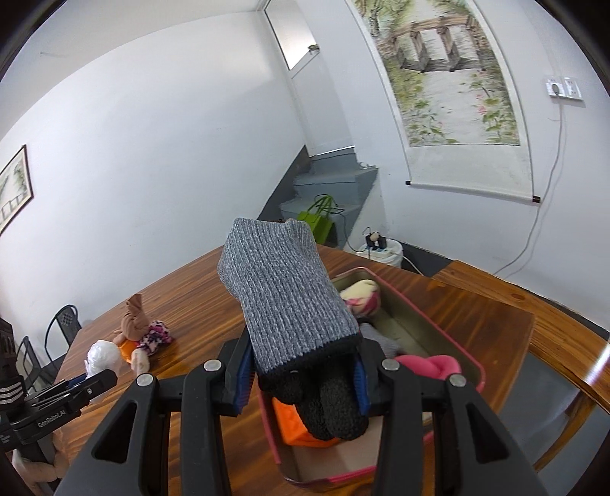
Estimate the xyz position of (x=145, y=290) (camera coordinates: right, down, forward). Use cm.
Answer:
(-60.7, 11.6, 77.4)

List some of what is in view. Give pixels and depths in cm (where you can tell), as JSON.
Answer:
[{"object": "grey knitted glove", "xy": [284, 290], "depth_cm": 9.8}, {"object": "wooden bench", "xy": [567, 339]}, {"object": "pink tin box", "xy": [473, 374], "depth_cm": 13.7}]

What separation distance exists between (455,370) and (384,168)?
1.474 m

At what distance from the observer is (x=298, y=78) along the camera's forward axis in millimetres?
1703

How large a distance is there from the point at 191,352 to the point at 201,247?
69.83 inches

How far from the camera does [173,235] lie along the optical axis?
1834 mm

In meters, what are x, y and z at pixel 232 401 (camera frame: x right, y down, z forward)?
(-0.022, 0.045, 0.063)

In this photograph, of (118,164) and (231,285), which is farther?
(118,164)

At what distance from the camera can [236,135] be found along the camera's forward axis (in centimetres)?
183.1

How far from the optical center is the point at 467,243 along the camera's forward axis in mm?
1015

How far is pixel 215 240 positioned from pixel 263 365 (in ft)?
6.868

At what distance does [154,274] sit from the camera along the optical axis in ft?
6.020

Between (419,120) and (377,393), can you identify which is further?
(419,120)

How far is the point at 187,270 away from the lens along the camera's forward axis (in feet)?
2.643

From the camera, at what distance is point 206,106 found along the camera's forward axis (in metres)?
1.624

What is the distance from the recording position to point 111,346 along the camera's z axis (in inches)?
6.68

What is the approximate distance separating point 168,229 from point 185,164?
58.5 cm

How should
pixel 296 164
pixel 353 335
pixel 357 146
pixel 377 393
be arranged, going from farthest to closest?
pixel 296 164
pixel 357 146
pixel 353 335
pixel 377 393
